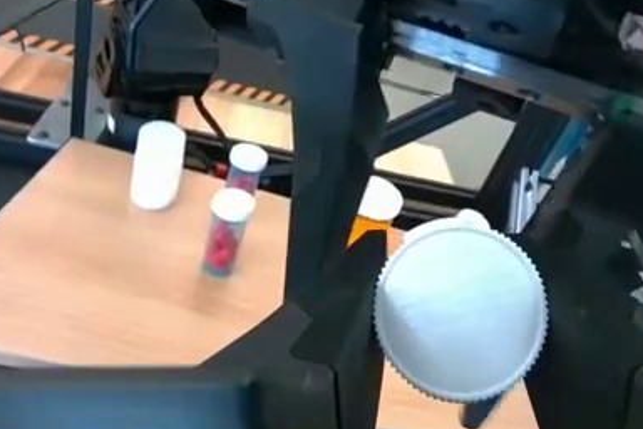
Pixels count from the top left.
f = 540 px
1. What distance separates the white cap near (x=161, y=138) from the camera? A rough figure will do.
The camera is 0.40 meters from the white cap near (x=161, y=138).
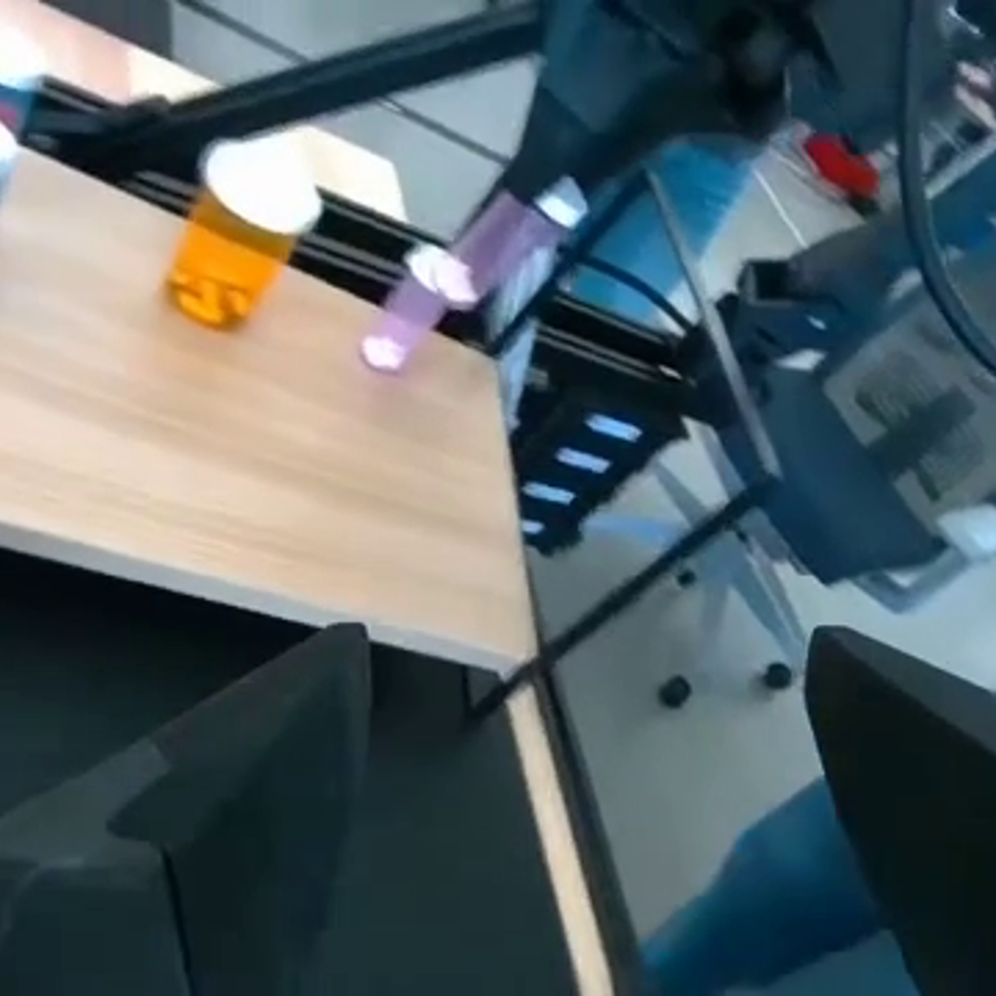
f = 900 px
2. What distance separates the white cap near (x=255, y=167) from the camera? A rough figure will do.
The camera is 0.36 meters from the white cap near (x=255, y=167).
